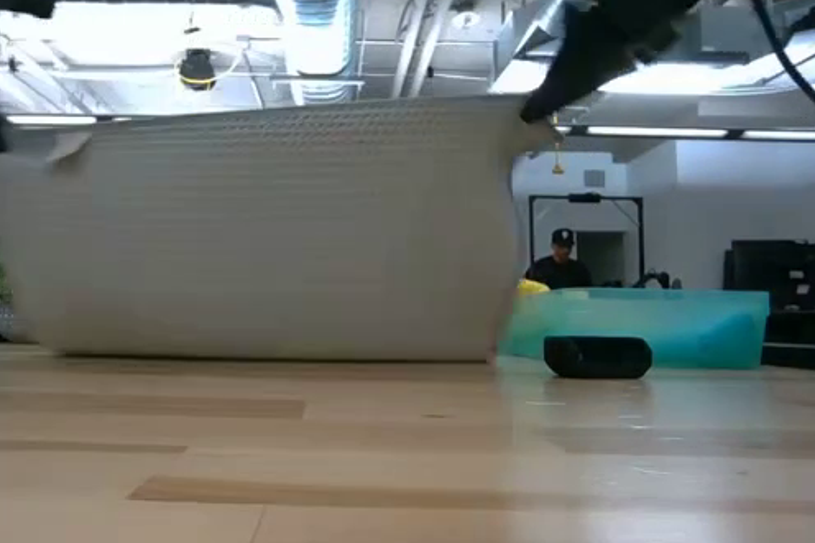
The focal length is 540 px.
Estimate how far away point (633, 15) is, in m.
0.267
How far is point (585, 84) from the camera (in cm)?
35.2
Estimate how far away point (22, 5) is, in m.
0.397
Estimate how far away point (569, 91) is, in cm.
36.1
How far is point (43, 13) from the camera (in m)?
0.412
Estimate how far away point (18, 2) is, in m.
0.390
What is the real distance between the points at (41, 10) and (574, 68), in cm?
38.9
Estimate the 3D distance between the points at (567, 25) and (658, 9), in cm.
8.6
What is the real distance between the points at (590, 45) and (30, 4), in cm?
39.4
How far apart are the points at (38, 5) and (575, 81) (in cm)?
38.7
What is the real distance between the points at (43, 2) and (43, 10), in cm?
2.1
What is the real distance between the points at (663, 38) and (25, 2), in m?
0.461
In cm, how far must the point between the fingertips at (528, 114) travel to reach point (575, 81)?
4.1
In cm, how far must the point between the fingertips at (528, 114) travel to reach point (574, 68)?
4.4
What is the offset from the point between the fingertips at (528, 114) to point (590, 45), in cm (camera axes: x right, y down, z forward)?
2.5, -3.2, -4.3
